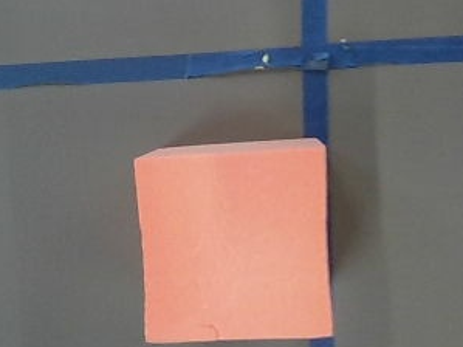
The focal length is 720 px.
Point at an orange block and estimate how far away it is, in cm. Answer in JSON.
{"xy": [231, 211], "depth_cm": 22.4}
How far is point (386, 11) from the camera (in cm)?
27.5
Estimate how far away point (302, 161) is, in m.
0.221
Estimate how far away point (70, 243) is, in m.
0.294
